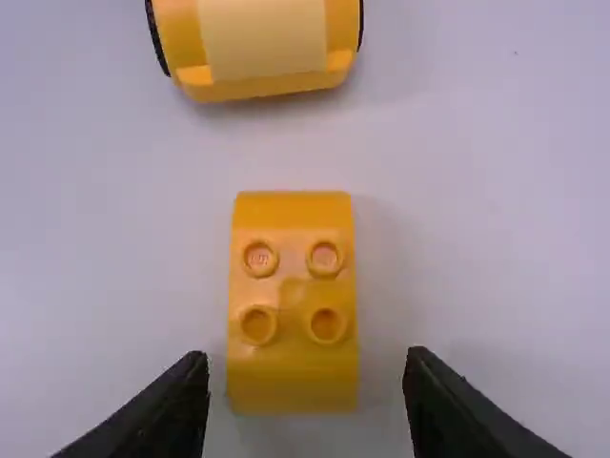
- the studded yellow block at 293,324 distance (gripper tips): 18 millimeters
